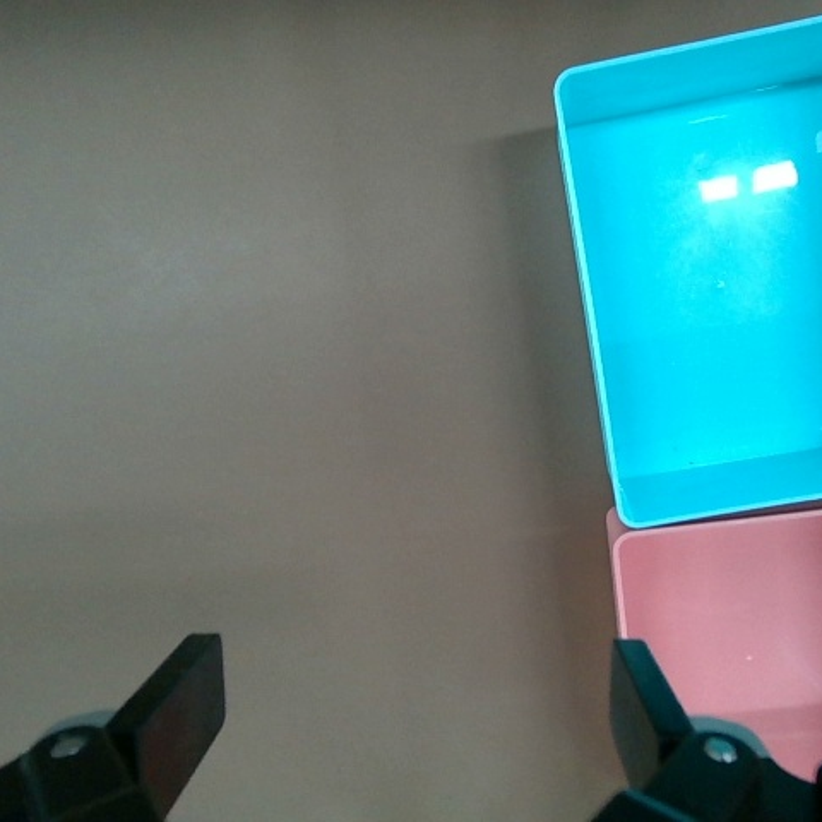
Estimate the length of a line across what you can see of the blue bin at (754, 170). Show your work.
Real size ≈ 32.0 cm
Edges: (736, 34), (806, 498)
Apparent size = √((806 - 736)² + (498 - 34)²) = 469 px
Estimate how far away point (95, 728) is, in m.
0.11
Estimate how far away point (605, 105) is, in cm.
51.0
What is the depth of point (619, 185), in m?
0.55
